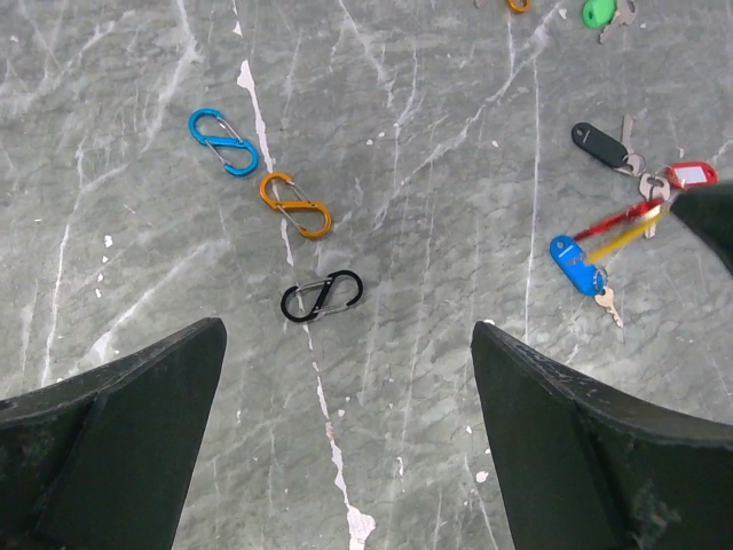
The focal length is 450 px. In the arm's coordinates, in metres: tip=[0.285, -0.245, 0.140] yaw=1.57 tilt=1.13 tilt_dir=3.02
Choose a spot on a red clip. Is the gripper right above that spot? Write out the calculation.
Red clip: at (639, 209)
Spot straight below the gripper: (320, 358)
Offset right in the image ≈ 0.239 m
Offset up in the image ≈ 0.114 m
Image right, in the arm's axes = (cos(yaw), sin(yaw)) = (cos(1.57), sin(1.57)) = (0.001, 1.000)
Image up, in the arm's axes = (-sin(yaw), cos(yaw)) = (-1.000, 0.001)
Move = offset right × image right + offset up × image up = 0.239 × (0.001, 1.000) + 0.114 × (-1.000, 0.001) = (-0.114, 0.239) m
Goal = tip + move = (0.285, -0.245) + (-0.114, 0.239) = (0.171, -0.006) m
Distance to move = √((-0.114)² + 0.239²) = 0.265 m
Lined up (within 0.02 m)? 0.265 ≥ 0.02, so no
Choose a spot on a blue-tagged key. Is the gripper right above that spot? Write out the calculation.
Blue-tagged key: at (586, 277)
Spot straight below the gripper: (320, 358)
Offset right in the image ≈ 0.184 m
Offset up in the image ≈ 0.057 m
Image right, in the arm's axes = (cos(yaw), sin(yaw)) = (cos(1.57), sin(1.57)) = (0.001, 1.000)
Image up, in the arm's axes = (-sin(yaw), cos(yaw)) = (-1.000, 0.001)
Move = offset right × image right + offset up × image up = 0.184 × (0.001, 1.000) + 0.057 × (-1.000, 0.001) = (-0.057, 0.184) m
Goal = tip + move = (0.285, -0.245) + (-0.057, 0.184) = (0.228, -0.061) m
Distance to move = √((-0.057)² + 0.184²) = 0.193 m
Lined up (within 0.02 m)? 0.193 ≥ 0.02, so no
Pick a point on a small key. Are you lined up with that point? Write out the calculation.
Small key: at (604, 298)
Spot straight below the gripper: (320, 358)
Offset right in the image ≈ 0.199 m
Offset up in the image ≈ 0.044 m
Image right, in the arm's axes = (cos(yaw), sin(yaw)) = (cos(1.57), sin(1.57)) = (0.001, 1.000)
Image up, in the arm's axes = (-sin(yaw), cos(yaw)) = (-1.000, 0.001)
Move = offset right × image right + offset up × image up = 0.199 × (0.001, 1.000) + 0.044 × (-1.000, 0.001) = (-0.044, 0.199) m
Goal = tip + move = (0.285, -0.245) + (-0.044, 0.199) = (0.241, -0.046) m
Distance to move = √((-0.044)² + 0.199²) = 0.204 m
Lined up (within 0.02 m)? 0.204 ≥ 0.02, so no
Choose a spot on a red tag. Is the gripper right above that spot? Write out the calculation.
Red tag: at (683, 174)
Spot straight below the gripper: (320, 358)
Offset right in the image ≈ 0.279 m
Offset up in the image ≈ 0.144 m
Image right, in the arm's axes = (cos(yaw), sin(yaw)) = (cos(1.57), sin(1.57)) = (0.001, 1.000)
Image up, in the arm's axes = (-sin(yaw), cos(yaw)) = (-1.000, 0.001)
Move = offset right × image right + offset up × image up = 0.279 × (0.001, 1.000) + 0.144 × (-1.000, 0.001) = (-0.144, 0.279) m
Goal = tip + move = (0.285, -0.245) + (-0.144, 0.279) = (0.141, 0.034) m
Distance to move = √((-0.144)² + 0.279²) = 0.314 m
Lined up (within 0.02 m)? 0.314 ≥ 0.02, so no
